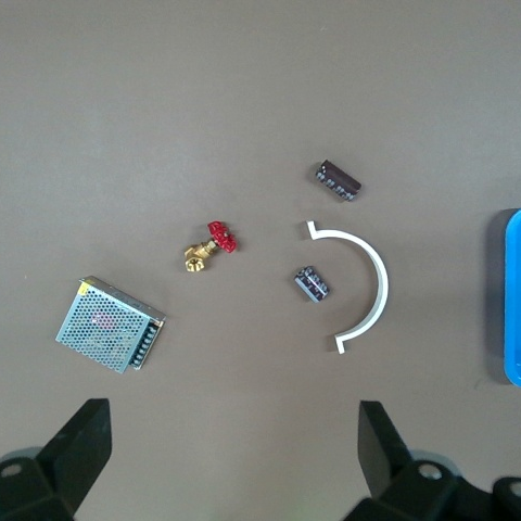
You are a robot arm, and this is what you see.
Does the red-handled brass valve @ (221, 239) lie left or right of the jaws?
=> Left
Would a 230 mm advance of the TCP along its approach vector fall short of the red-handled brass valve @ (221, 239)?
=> Yes
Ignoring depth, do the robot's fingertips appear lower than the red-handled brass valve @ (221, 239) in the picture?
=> Yes
